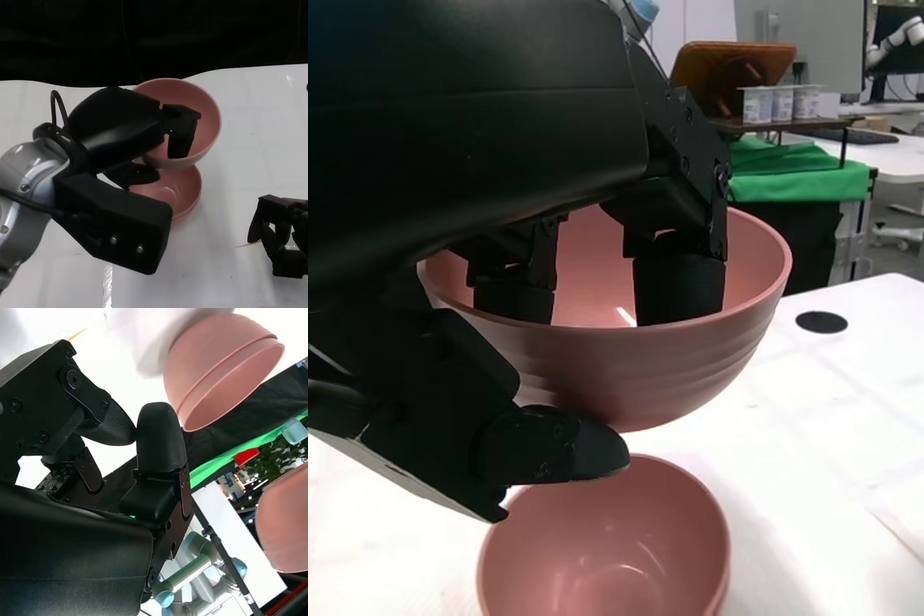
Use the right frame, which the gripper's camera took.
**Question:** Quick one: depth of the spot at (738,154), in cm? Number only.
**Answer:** 102.6

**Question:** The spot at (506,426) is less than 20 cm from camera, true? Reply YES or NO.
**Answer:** YES

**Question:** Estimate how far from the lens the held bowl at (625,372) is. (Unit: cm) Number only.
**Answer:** 12.8

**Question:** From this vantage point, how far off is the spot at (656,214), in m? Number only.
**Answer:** 0.123

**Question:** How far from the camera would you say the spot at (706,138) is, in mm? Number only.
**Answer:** 129

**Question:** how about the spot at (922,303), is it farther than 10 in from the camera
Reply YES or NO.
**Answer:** YES

